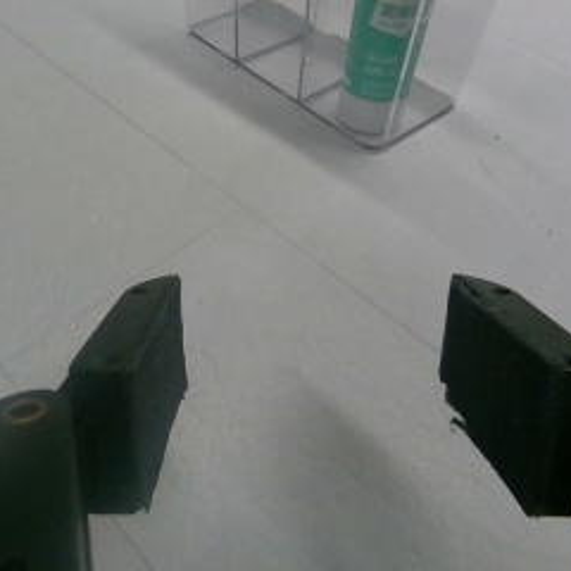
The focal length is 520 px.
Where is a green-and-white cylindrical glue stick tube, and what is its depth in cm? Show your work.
Location: (388, 63)
Edges: (349, 56), (412, 70)
Span in pixels = √((412 − 349)² + (70 − 56)²) = 65 px
Real span ≈ 2.5 cm
Depth = focal length × real span / span in pixels = 520 × 2.5 / 65 = 20.0 cm
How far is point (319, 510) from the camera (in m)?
0.124
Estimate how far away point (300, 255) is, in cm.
17.3
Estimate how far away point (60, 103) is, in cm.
21.9
